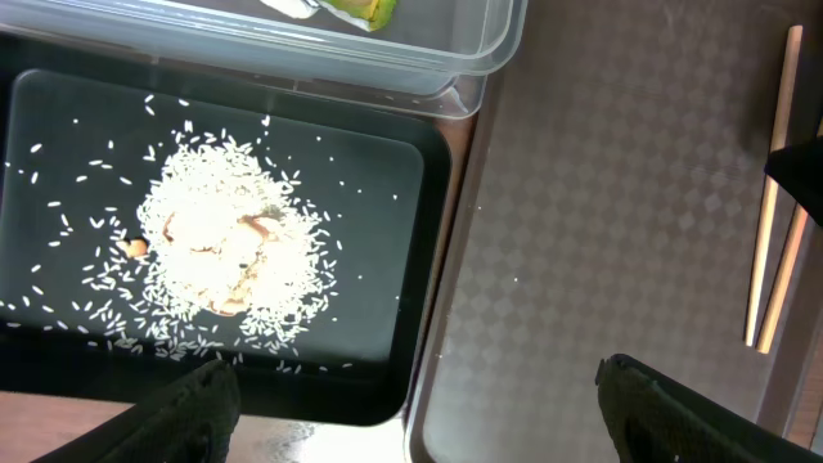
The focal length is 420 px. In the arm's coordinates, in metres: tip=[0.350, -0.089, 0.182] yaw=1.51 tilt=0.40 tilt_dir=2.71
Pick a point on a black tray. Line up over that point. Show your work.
Black tray: pixel (70, 84)
Spot straight below the gripper: (370, 259)
Error right in the picture ≈ -0.178 m
Error up in the picture ≈ 0.106 m
Picture right, in the arm's axes = (cos(yaw), sin(yaw)) = (cos(1.51), sin(1.51)) = (0.061, 0.998)
Picture up, in the arm's axes = (-sin(yaw), cos(yaw)) = (-0.998, 0.061)
Move = error right × picture right + error up × picture up = -0.178 × (0.061, 0.998) + 0.106 × (-0.998, 0.061) = (-0.117, -0.171) m
Goal = tip + move = (0.350, -0.089) + (-0.117, -0.171) = (0.233, -0.260) m
Distance to move = √((-0.117)² + (-0.171)²) = 0.207 m
Already lined up (within 0.02 m)? 0.207 ≥ 0.02, so no
